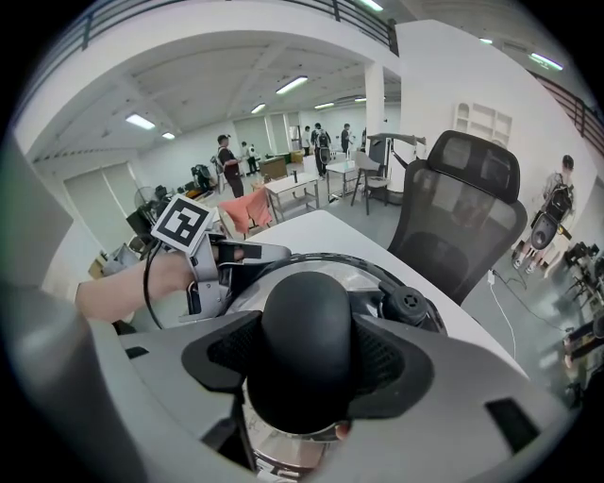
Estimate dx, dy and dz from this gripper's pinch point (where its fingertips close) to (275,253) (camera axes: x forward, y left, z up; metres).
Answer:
(0.093, 0.038, 0.039)

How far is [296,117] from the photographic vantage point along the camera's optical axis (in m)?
5.369

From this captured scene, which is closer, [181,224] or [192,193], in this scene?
[181,224]

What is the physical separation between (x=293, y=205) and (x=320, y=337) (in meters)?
2.245

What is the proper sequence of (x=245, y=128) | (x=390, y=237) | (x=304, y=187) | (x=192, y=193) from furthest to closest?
1. (x=245, y=128)
2. (x=192, y=193)
3. (x=304, y=187)
4. (x=390, y=237)

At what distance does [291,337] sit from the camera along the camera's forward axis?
71mm

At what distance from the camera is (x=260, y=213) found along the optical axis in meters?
2.235

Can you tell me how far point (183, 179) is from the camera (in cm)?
438.9

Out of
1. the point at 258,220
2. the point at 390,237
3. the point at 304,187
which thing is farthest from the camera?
the point at 258,220

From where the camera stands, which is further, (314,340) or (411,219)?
(411,219)

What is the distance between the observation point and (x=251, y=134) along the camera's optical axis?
4.954 meters

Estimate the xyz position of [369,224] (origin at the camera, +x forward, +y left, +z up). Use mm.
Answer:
(1851, -856, 252)

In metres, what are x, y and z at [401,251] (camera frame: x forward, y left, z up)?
(0.629, -0.467, -0.039)

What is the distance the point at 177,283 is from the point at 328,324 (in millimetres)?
203

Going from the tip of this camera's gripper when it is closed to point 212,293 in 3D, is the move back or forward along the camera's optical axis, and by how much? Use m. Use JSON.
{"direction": "forward", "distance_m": 0.047}

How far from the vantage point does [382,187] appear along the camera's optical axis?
6.791ft

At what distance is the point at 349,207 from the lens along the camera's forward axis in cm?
225.0

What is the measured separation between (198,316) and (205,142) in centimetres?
684.3

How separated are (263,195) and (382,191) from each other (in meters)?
1.894

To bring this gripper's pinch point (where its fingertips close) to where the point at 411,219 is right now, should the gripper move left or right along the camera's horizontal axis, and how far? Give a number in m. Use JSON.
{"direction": "right", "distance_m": 0.476}

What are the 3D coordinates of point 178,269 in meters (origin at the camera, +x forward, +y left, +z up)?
(0.149, 0.168, -0.034)

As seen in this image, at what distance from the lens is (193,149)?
4065mm

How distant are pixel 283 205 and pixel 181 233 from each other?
2161mm

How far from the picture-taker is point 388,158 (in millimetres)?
1778

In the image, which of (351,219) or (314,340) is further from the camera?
(351,219)

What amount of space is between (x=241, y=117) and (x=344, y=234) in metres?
6.931

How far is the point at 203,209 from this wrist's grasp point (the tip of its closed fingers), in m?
0.163
